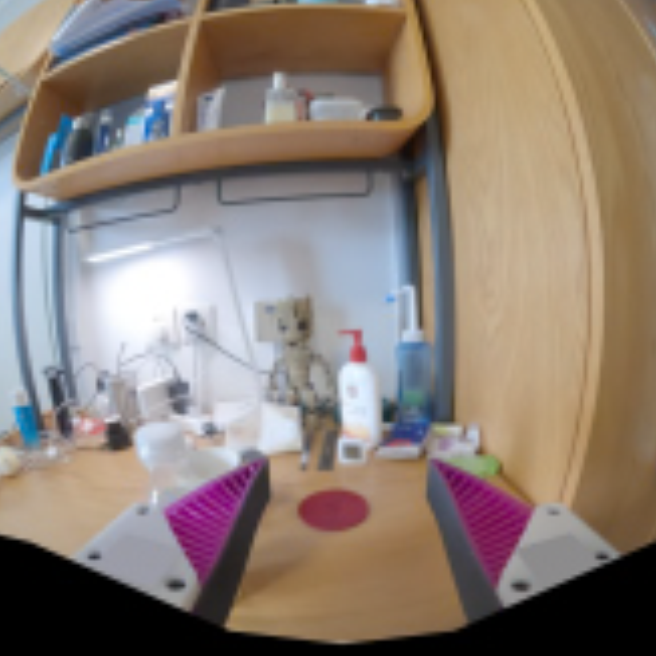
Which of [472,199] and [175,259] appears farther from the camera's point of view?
[175,259]

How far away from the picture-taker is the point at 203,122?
0.534m

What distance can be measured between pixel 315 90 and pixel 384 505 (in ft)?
2.887

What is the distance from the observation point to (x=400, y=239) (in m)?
0.755

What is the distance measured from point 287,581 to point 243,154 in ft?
2.231

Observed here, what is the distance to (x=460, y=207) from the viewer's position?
52.9 cm

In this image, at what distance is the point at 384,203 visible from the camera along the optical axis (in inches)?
30.31

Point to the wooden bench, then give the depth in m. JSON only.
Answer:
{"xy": [336, 569], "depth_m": 0.338}

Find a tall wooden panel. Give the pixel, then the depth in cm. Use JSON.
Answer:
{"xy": [537, 158], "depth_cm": 32.3}

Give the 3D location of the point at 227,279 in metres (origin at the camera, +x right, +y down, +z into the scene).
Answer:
(-0.225, -0.107, 0.759)

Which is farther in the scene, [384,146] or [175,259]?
[175,259]

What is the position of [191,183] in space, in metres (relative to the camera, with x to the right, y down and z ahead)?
(-0.284, -0.295, 0.640)

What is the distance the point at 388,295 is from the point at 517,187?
450 millimetres

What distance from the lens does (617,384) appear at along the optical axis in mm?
273

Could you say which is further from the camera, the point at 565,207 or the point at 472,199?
the point at 472,199

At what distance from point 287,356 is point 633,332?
623mm

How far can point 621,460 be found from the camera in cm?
29.2

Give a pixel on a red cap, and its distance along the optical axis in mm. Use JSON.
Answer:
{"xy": [360, 356], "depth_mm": 587}

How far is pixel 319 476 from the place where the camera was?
1.810 ft

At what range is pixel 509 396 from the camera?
0.445m
